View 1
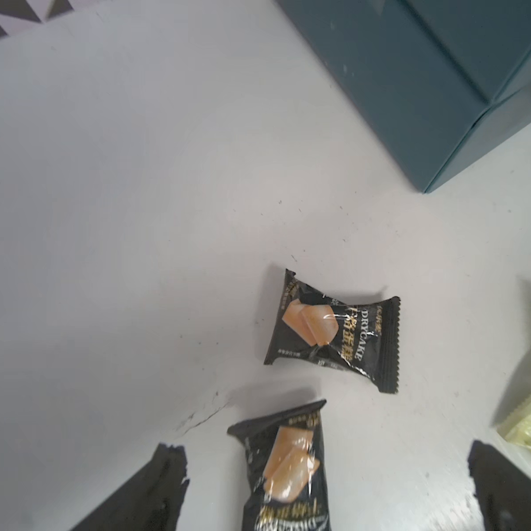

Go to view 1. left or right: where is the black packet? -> right
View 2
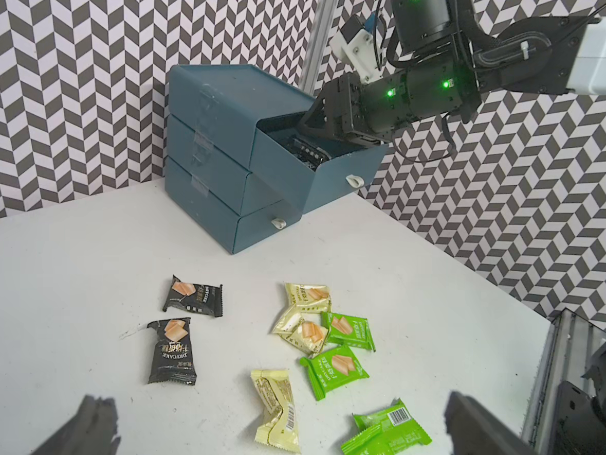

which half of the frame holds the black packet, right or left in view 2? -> left
